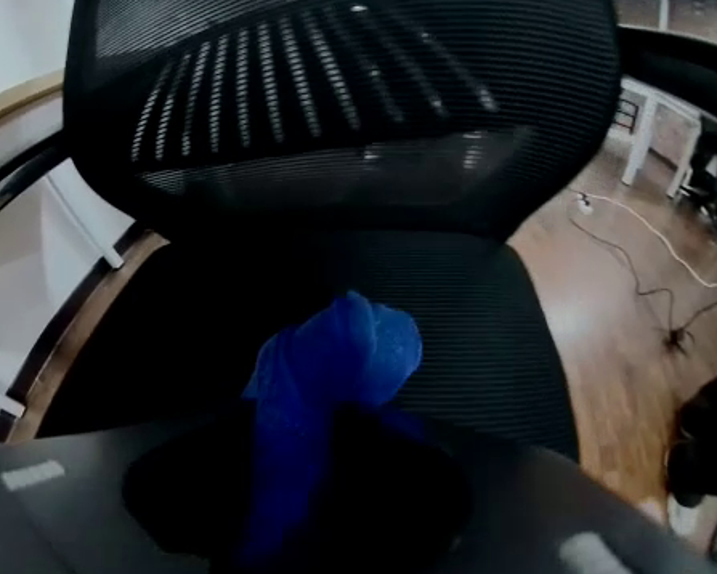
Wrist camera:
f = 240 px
<question>Could you estimate how far point [364, 241] is from the camera?</question>
<answer>0.255 m.</answer>
<question>Which is farther from the spot the photo was taken from, point [504, 302] or point [85, 265]?</question>
<answer>Point [85, 265].</answer>
<question>Point [311, 185] or point [398, 343]: which one is nearer the camera?</question>
<answer>Point [398, 343].</answer>
<question>How far back from the lens is point [239, 79]?</question>
<answer>0.136 m.</answer>
